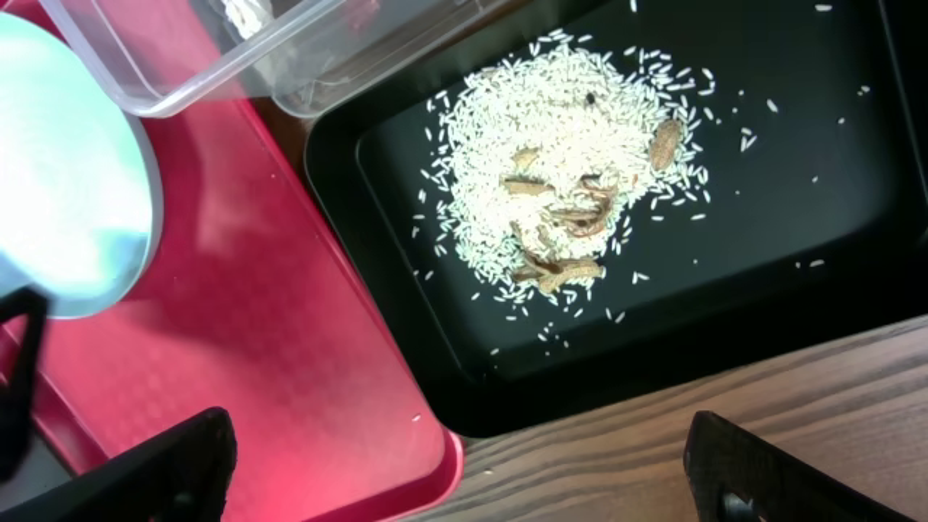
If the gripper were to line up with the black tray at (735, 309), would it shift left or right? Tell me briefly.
From what I can see, right.

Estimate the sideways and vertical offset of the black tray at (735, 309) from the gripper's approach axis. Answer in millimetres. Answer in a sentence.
It's 144 mm right and 54 mm down in the gripper's frame.

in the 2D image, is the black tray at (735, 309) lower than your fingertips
No.

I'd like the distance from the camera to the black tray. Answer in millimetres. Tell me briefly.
Its depth is about 245 mm.

